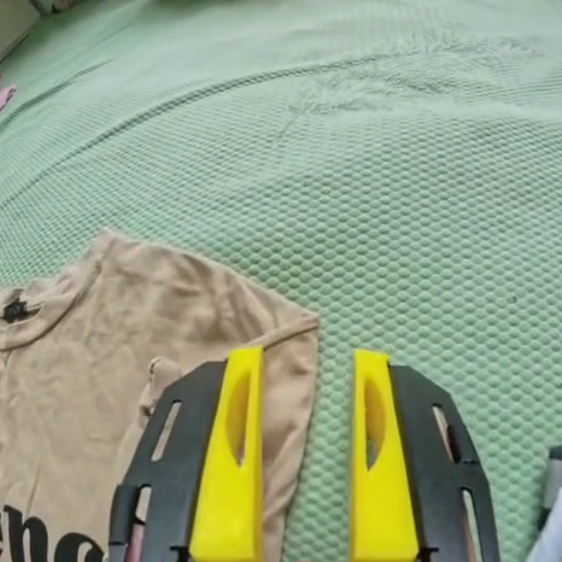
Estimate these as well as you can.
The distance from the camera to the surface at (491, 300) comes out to 6.6 inches.
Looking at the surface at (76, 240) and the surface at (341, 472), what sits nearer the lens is the surface at (341, 472).
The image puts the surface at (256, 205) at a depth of 9.1 inches.
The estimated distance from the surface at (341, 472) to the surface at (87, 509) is 6.7 inches.
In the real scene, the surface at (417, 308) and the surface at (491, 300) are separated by 1.7 inches, point to point.
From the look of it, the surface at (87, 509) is 6.5 inches from the camera.
